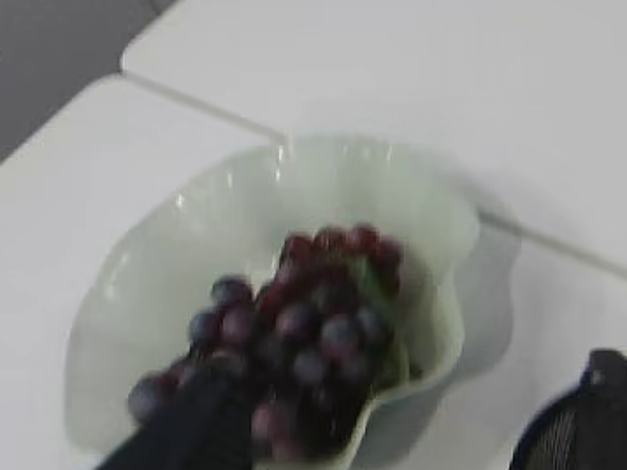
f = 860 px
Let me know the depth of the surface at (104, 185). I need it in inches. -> 25.2 in.
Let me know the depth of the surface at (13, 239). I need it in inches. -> 25.5 in.
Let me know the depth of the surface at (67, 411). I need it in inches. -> 17.1 in.
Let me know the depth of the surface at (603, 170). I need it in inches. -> 17.4 in.
